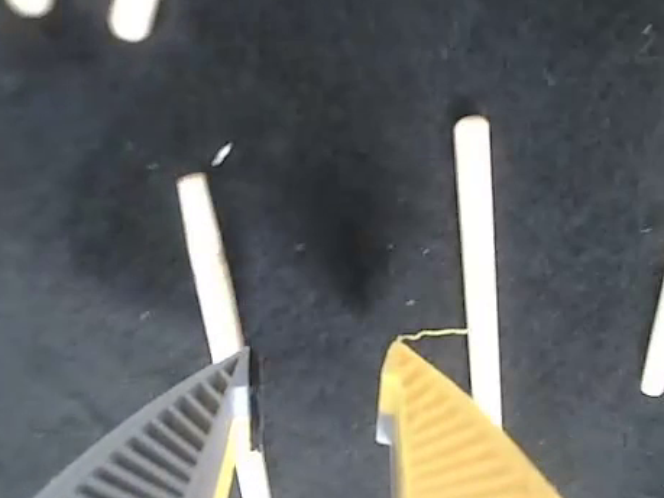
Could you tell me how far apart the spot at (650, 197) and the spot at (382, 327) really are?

59 mm

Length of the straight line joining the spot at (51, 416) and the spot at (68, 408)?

4 mm

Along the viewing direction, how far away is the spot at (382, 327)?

139 mm

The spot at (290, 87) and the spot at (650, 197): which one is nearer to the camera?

The spot at (290, 87)

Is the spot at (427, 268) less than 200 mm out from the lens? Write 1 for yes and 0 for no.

1

